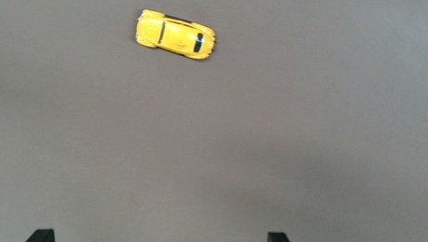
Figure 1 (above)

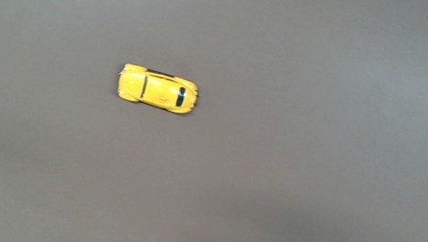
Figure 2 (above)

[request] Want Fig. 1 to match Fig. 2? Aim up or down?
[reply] up
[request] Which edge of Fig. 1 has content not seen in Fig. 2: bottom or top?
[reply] bottom
